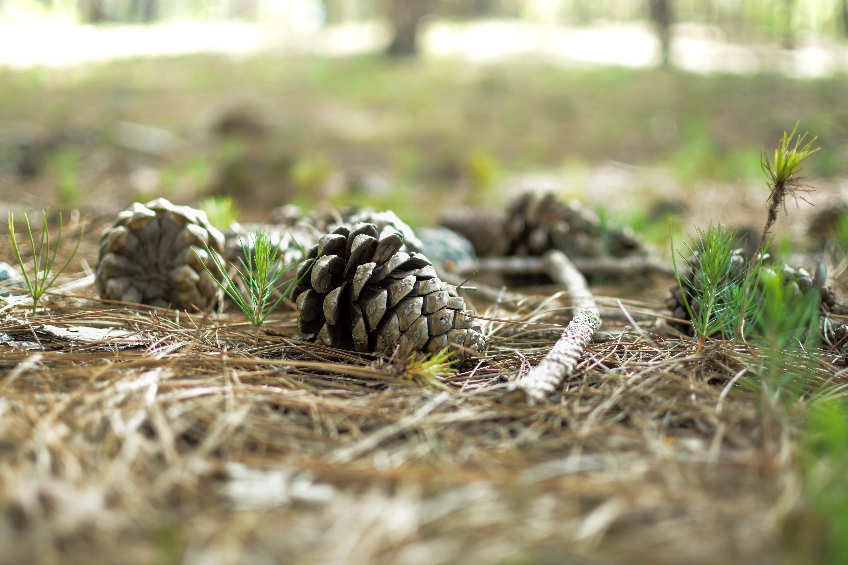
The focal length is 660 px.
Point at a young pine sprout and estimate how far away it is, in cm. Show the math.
Location: (784, 178)
Edges: (759, 254), (796, 124)
Span in the image = sqrt((796 - 759)^2 + (254 - 124)^2) = 135 px
Physical span ≈ 6.0 cm
Distance from the camera = focal length * physical span / span in the image = 660 * 6.0 / 135 = 29.3 cm
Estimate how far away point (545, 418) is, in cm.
25.8
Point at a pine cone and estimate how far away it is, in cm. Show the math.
Location: (381, 296)
Edges: (301, 264), (484, 340)
Span in the image = sqrt((484 - 301)^2 + (340 - 264)^2) = 198 px
Physical span ≈ 9.3 cm
Distance from the camera = focal length * physical span / span in the image = 660 * 9.3 / 198 = 31.0 cm
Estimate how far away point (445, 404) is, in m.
0.266
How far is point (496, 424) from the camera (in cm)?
25.6
